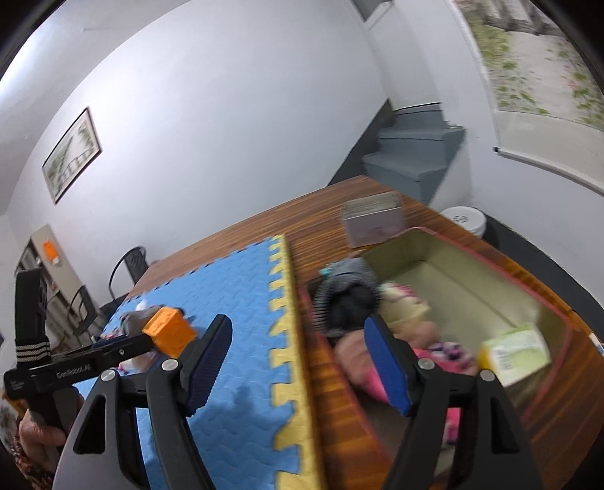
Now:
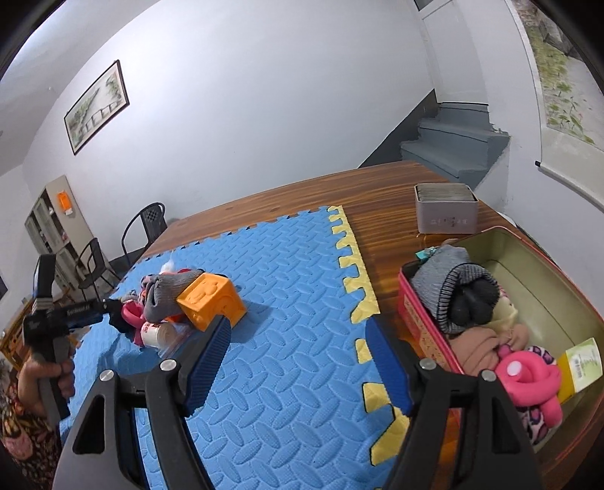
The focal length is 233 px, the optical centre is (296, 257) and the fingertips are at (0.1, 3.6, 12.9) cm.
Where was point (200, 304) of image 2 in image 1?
[157, 331]
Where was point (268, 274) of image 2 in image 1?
[216, 303]
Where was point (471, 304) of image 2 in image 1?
[347, 310]
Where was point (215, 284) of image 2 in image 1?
[169, 315]
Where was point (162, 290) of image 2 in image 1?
[131, 323]
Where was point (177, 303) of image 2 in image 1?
[143, 333]
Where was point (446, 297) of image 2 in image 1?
[321, 306]
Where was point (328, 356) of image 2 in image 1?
[249, 364]
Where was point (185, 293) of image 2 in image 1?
[149, 324]
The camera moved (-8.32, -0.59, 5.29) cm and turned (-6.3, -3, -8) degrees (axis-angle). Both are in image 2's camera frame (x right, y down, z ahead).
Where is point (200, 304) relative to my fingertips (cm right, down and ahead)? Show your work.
In image 1: (157, 331)
Lens distortion: too large to triangulate
Depth by eye ~ 22.9 cm
Right of the camera ~ -10.2 cm
Down from the camera ~ 5.0 cm
Offset = (right, down, depth) - fingertips = (-10.2, 5.0, 22.9) - (0.1, 3.6, 12.9) = (-10.3, 1.4, 10.0) cm
Is that point where the fingertips would close? no
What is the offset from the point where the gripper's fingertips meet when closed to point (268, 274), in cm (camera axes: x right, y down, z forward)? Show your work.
In image 1: (216, 303)
Lens distortion: too large to triangulate
Depth by eye ~ 33.6 cm
Right of the camera = (x - centre x) * depth / focal length = (268 - 296) * 33.6 / 233 = -4.0 cm
Down from the camera = (y - centre y) * depth / focal length = (274 - 257) * 33.6 / 233 = 2.5 cm
Offset = (right, down, depth) - fingertips = (-4.0, 2.5, 33.6) - (0.1, 3.6, 12.9) = (-4.1, -1.1, 20.7) cm
Is that point where the fingertips would close? no
